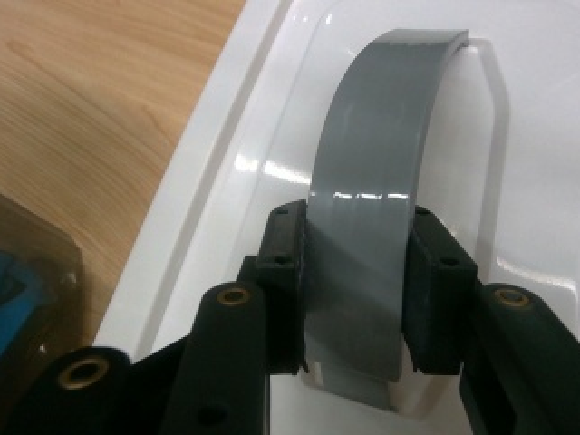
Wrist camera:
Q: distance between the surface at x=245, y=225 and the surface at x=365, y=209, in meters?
0.10
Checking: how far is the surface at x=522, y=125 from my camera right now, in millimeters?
187
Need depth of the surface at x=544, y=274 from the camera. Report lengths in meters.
0.16
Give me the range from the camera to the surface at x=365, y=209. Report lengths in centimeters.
10
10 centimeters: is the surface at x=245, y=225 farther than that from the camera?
yes
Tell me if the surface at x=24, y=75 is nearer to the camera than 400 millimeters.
yes
